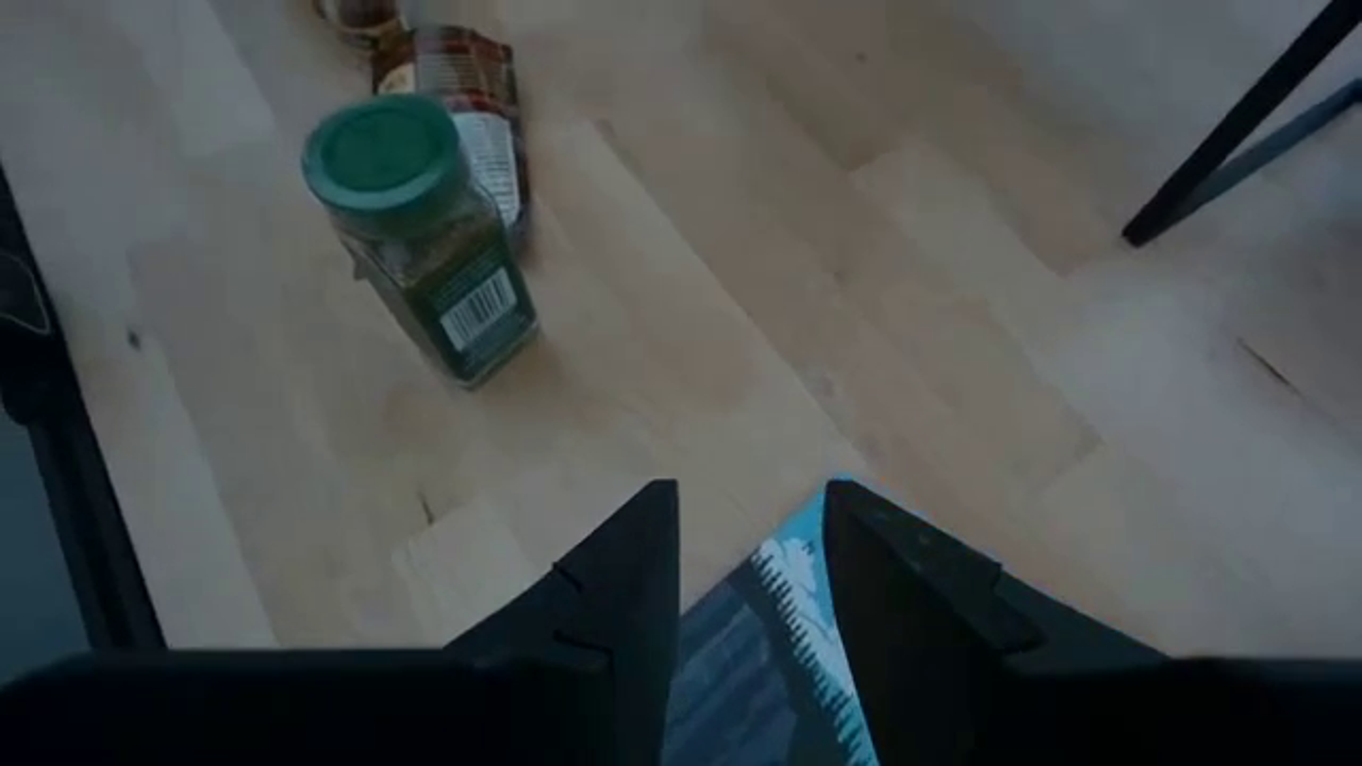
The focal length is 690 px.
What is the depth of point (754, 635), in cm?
23.7
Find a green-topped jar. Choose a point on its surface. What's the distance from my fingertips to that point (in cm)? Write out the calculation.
Where the fingertips would meet: at (752, 504), depth: about 10.9 cm
Green-topped jar: at (386, 167), depth: about 19.8 cm
Ahead = object depth - fingertip depth = 19.8 - 10.9 = 8.9 cm
Right of the fingertips: about -9.7 cm
Down from the fingertips: about -8.2 cm
Total distance = sqrt(ahead^2 + right^2 + down^2) = sqrt(8.9^2 + (-9.7)^2 + (-8.2)^2) = 15.5 cm
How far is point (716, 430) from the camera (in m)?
0.277
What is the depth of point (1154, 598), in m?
0.250
